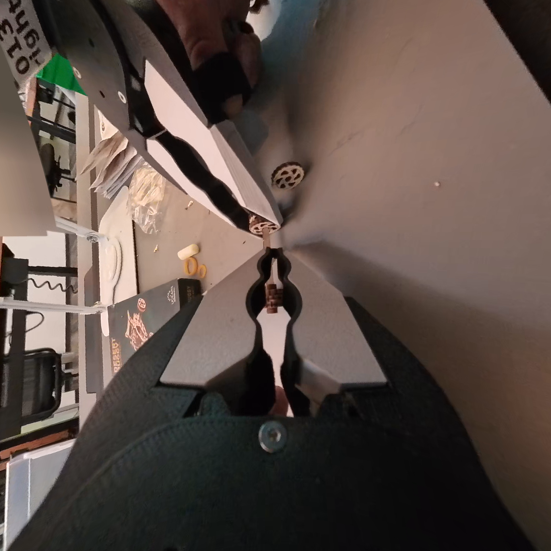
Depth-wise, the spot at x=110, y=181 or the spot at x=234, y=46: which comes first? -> the spot at x=234, y=46
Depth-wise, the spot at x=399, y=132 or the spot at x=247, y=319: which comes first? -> the spot at x=247, y=319
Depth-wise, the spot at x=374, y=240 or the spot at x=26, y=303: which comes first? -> the spot at x=374, y=240
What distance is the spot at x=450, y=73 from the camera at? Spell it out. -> four inches
